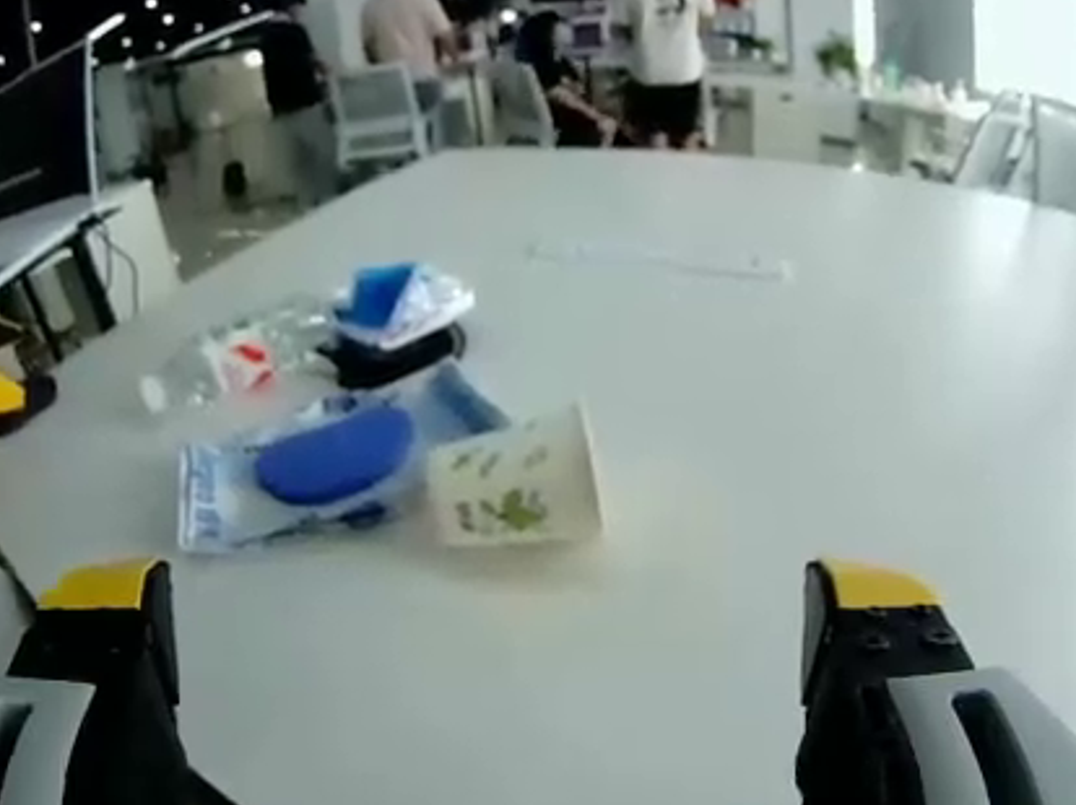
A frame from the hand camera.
Would the paper cup go between two walls 130 mm apart?
(A) No (B) Yes
(B) Yes
what is distance of the paper cup to the camera
(A) 30 mm (B) 248 mm (C) 60 mm (D) 122 mm
(B) 248 mm
